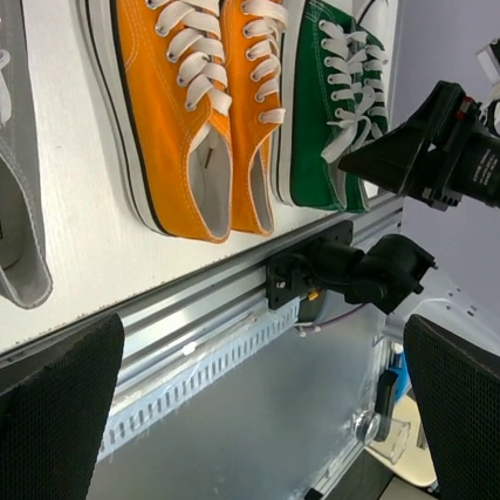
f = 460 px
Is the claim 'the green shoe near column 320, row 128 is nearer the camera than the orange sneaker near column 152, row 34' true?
no
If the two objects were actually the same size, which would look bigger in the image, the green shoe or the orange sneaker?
the orange sneaker
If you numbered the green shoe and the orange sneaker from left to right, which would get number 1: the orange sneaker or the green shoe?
the orange sneaker
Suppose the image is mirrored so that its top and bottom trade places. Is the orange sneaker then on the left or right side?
left
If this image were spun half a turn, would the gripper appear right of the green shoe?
yes
